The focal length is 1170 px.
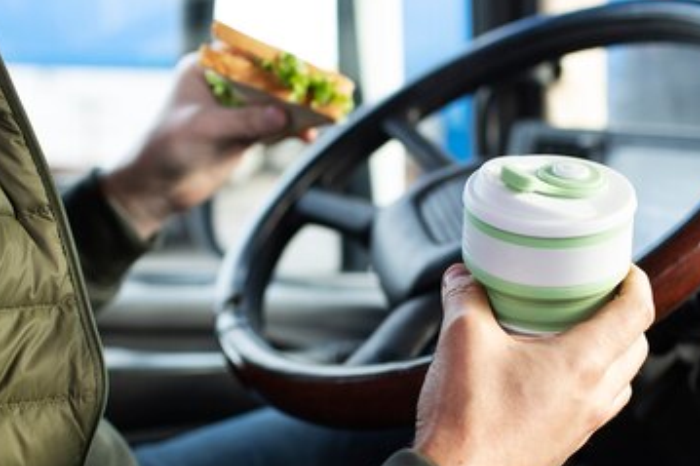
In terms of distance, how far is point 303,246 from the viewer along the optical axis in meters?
2.19

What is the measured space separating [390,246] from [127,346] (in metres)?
0.97

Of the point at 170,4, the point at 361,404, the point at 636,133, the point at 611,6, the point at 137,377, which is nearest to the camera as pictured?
the point at 361,404

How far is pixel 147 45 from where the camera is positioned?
7.71 ft

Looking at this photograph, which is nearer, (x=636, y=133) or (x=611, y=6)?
(x=611, y=6)

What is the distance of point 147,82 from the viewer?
2470mm

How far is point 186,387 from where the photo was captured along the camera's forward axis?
1.72 metres

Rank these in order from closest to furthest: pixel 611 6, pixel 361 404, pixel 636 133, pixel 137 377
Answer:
pixel 361 404 < pixel 611 6 < pixel 636 133 < pixel 137 377

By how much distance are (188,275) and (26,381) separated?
1436mm

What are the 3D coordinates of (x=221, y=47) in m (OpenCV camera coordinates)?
(-0.12, -0.18, 1.13)

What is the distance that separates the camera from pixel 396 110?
1.29m

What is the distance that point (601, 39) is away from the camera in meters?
1.17

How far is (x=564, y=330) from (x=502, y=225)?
3.2 inches

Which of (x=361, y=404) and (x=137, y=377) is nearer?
(x=361, y=404)

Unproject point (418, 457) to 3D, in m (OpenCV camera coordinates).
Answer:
(0.04, 0.13, 0.65)

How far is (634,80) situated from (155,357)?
3.57 feet

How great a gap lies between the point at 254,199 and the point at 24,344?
1.41m

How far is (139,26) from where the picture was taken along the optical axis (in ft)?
7.71

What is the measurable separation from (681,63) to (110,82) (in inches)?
47.1

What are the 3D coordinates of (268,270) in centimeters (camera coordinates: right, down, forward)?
(-9, 4, 125)

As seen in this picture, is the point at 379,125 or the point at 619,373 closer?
the point at 619,373

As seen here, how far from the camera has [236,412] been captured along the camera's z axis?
1.74 metres

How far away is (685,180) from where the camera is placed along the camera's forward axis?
1.32 m
